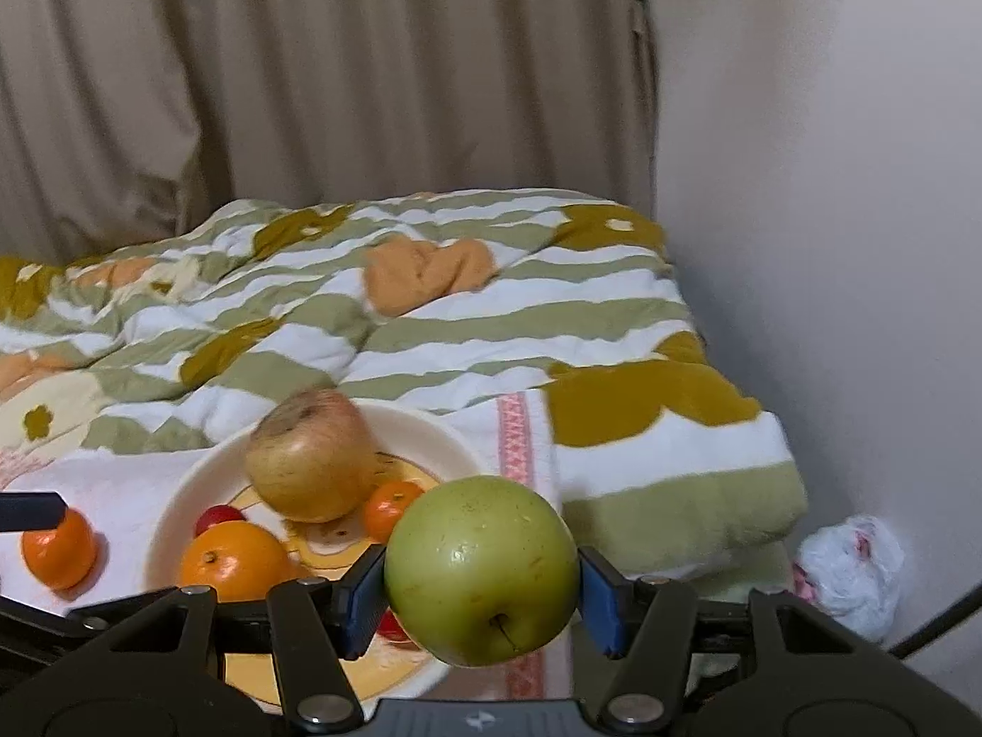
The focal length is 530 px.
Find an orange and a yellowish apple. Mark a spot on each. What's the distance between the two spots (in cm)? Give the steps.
Orange: pixel (233, 561), depth ≈ 21.6 cm
Yellowish apple: pixel (312, 463), depth ≈ 24.7 cm
Gap in the image plane ≈ 5.3 cm
Depth gap = 24.7 − 21.6 = 3.1 cm
Straight-line distance = √(gap in the image plane² + depth gap²) = √(5.3² + 3.1²) = 6.1 cm
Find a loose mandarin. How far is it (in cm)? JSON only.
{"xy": [58, 551], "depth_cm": 24.5}
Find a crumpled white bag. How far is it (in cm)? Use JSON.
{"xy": [851, 572], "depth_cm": 48.6}
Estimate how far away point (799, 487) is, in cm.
40.2
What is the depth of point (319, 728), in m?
0.055
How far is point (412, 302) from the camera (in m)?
0.803
